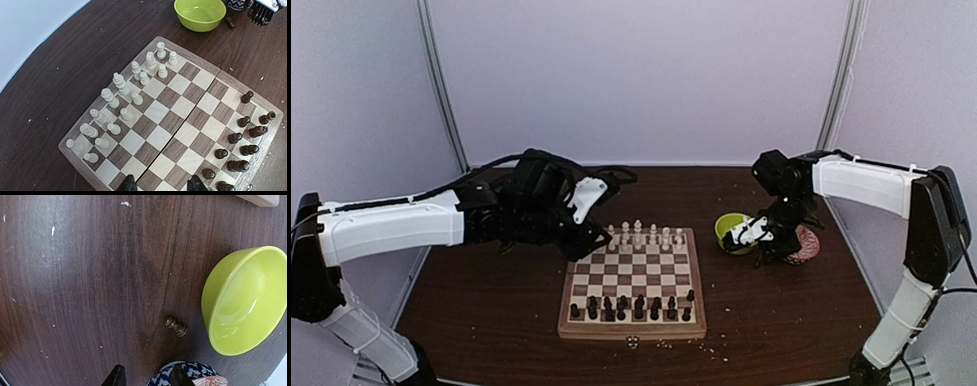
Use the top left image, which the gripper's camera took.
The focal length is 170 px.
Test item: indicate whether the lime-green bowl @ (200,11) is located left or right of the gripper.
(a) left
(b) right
(b) right

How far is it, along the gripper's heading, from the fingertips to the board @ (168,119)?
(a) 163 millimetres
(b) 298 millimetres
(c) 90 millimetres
(a) 163 millimetres

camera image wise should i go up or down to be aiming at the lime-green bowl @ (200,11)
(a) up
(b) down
(a) up

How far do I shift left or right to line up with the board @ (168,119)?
right: 9 millimetres

